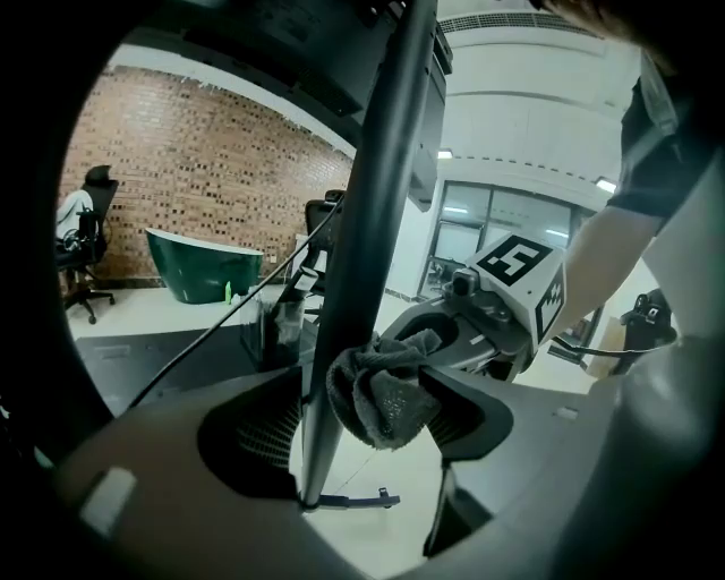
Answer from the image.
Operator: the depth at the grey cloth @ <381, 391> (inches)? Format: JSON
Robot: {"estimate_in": 3.1}
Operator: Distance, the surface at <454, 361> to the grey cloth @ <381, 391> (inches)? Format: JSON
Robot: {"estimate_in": 2.4}
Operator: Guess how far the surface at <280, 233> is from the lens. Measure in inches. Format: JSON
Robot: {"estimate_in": 94.5}
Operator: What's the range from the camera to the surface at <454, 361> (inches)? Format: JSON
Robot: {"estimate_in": 4.1}
